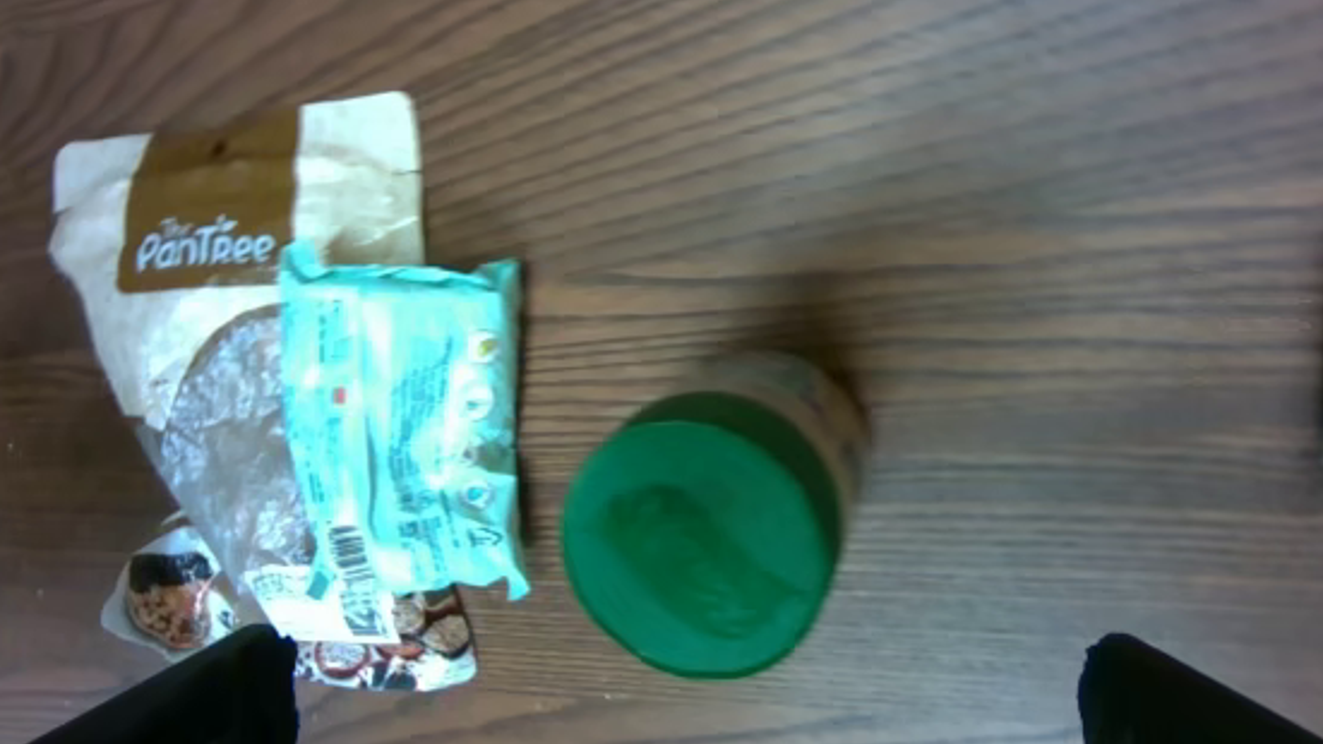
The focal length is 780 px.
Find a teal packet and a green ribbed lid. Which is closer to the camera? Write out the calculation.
Teal packet: at (394, 332), depth ≈ 24.0 cm
Green ribbed lid: at (704, 510), depth ≈ 17.6 cm
Comparison: 17.6 < 24.0
Answer: green ribbed lid
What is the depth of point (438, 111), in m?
0.265
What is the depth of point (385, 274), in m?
0.243
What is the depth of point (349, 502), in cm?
25.1
